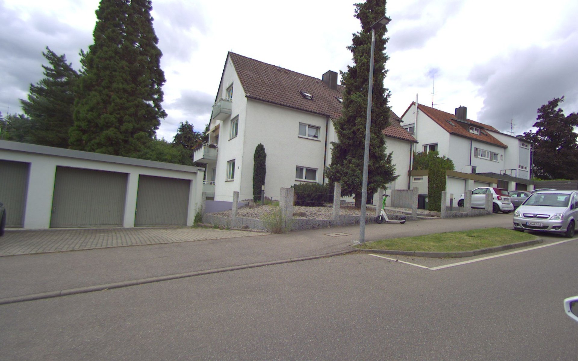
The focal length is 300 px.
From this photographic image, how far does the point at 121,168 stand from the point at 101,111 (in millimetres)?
20790

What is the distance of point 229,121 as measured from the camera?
811 inches

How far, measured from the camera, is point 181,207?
1385 cm

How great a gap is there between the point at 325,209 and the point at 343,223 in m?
1.98

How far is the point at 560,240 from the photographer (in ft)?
29.9

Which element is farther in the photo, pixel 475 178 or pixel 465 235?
pixel 475 178

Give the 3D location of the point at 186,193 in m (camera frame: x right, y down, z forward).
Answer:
(-4.95, 0.49, 14.04)

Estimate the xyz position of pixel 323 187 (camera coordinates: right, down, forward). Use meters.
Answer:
(1.68, 0.27, 15.69)

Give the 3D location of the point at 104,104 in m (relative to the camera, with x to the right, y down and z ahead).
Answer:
(-17.61, -7.06, 27.93)

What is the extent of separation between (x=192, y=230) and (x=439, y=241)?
7729 mm

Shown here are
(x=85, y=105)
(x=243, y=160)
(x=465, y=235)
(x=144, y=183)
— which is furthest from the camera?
(x=85, y=105)

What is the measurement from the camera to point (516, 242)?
863 cm

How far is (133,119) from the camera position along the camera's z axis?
28.4 metres

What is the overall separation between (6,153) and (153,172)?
460cm

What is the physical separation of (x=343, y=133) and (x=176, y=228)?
8.47 meters

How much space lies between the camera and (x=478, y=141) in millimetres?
33379

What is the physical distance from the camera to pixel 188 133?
32675 millimetres

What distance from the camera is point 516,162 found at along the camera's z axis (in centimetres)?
3484

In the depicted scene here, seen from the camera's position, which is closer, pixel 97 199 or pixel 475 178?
pixel 97 199

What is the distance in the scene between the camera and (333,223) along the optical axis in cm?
1109

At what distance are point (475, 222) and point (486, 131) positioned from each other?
102 feet

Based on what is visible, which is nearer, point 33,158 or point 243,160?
point 33,158

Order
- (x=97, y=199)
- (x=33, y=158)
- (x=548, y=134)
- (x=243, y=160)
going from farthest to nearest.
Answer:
(x=548, y=134)
(x=243, y=160)
(x=97, y=199)
(x=33, y=158)
